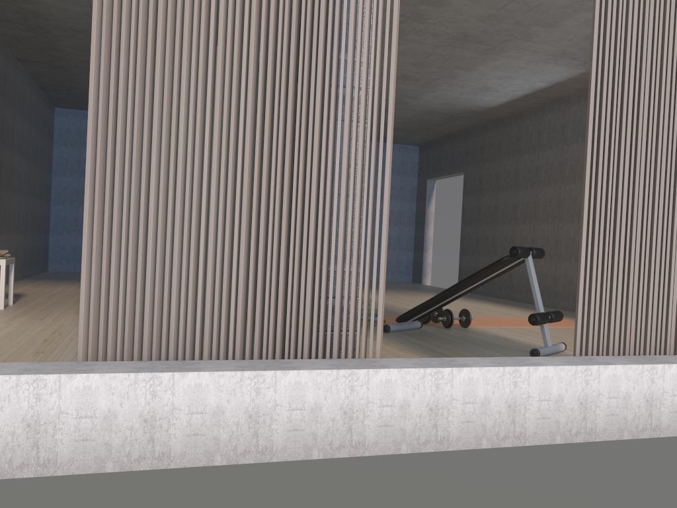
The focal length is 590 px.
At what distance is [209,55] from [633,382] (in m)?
2.12

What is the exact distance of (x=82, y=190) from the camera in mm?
10067

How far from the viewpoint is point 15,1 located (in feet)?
17.6

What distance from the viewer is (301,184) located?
86.6 inches

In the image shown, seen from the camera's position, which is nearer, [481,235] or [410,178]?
[481,235]

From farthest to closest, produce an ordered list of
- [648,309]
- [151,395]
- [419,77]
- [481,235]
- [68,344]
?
[481,235] > [419,77] > [68,344] > [648,309] > [151,395]

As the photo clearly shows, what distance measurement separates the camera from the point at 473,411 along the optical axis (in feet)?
7.26

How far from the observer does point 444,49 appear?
608cm

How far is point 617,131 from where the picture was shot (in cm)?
262

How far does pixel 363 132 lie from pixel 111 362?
1.25 meters

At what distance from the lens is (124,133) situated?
2.03 meters

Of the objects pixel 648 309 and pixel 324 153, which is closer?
pixel 324 153

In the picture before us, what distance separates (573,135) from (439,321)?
11.7 feet

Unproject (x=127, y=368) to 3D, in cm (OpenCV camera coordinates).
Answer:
(-69, 37, 191)

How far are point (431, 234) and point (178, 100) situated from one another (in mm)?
9777

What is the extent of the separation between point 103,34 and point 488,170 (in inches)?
317

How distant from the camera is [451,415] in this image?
2.19 meters

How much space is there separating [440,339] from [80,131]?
805 cm

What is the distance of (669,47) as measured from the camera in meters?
2.70

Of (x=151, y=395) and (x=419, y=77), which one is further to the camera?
(x=419, y=77)

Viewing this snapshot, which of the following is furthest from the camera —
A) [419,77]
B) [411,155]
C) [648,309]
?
[411,155]

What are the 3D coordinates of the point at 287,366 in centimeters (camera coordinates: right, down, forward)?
(-18, 39, 206)

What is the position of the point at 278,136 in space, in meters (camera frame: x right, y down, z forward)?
(-0.23, -0.44, 2.20)
